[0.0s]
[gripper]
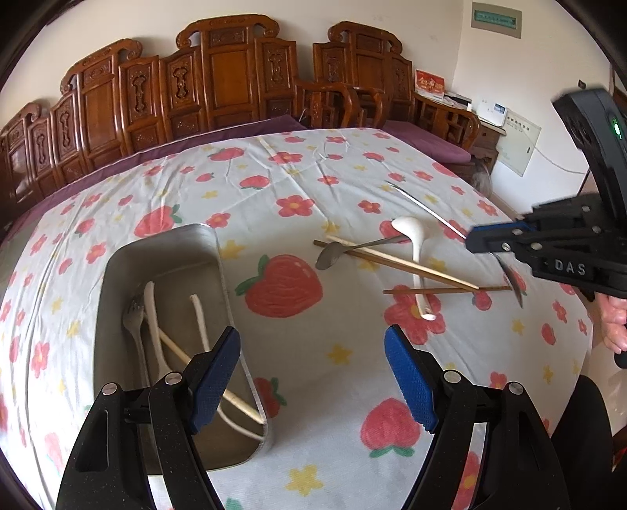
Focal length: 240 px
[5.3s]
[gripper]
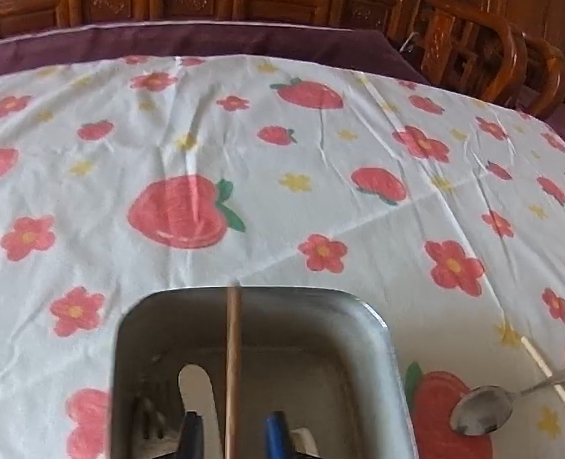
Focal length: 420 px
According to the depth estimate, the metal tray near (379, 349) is 184 mm from the camera.
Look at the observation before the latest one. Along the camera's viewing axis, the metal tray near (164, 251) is 218 mm out.
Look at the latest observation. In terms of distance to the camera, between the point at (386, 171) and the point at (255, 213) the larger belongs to the point at (386, 171).
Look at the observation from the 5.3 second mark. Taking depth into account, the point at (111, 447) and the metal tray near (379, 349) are 125 mm apart.
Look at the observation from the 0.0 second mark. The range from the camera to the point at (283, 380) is 175 mm.
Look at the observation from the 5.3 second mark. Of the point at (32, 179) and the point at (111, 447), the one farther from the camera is the point at (32, 179).
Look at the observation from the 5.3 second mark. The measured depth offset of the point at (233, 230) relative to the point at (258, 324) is 82 mm.
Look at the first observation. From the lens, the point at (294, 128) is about 923 mm away.
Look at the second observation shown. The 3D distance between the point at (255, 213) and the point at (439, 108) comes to 362 mm.
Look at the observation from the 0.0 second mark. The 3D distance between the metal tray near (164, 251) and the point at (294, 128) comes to 918 mm.
